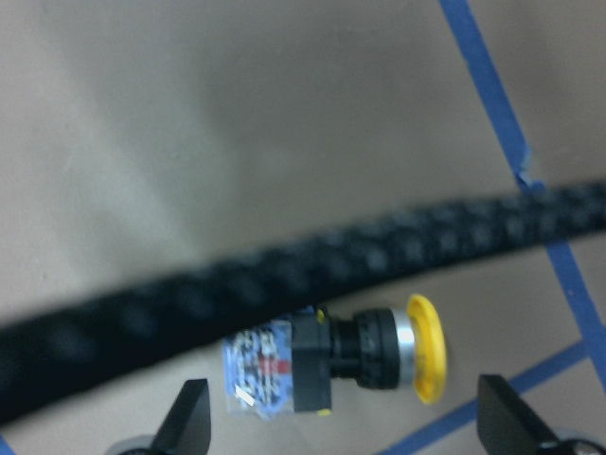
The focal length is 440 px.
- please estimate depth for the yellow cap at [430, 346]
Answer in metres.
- Approximately 0.159 m.
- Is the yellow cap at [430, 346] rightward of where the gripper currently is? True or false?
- true
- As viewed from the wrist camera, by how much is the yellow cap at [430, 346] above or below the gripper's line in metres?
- Estimate: 0.015 m up.
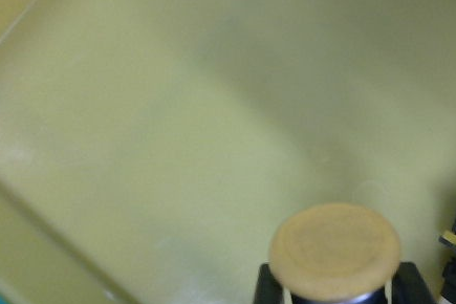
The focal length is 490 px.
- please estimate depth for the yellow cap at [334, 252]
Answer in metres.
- Approximately 0.140 m.
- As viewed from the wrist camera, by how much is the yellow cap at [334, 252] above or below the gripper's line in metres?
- Estimate: 0.021 m up.
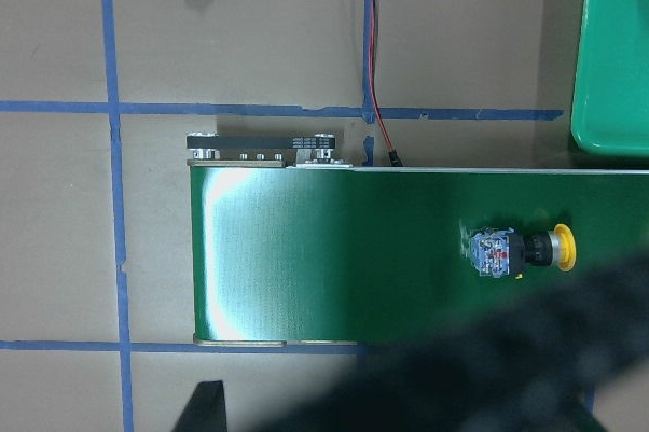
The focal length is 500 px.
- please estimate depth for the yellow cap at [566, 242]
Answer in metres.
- Approximately 0.411 m.
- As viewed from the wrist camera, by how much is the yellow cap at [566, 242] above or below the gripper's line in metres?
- Estimate: 0.002 m up.
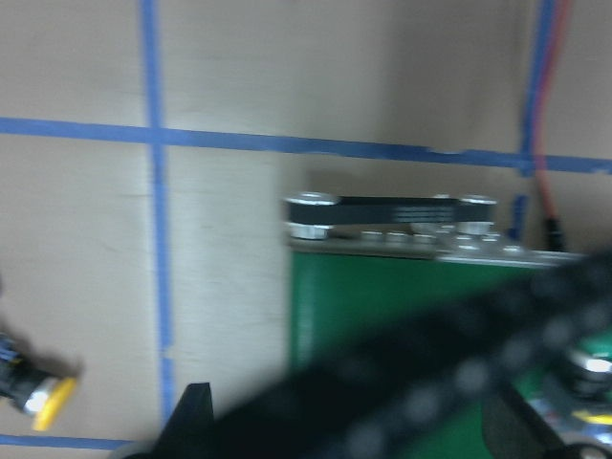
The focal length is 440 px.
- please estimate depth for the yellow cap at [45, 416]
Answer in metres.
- Approximately 0.310 m.
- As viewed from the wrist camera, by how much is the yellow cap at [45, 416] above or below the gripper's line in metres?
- Estimate: 0.089 m down.
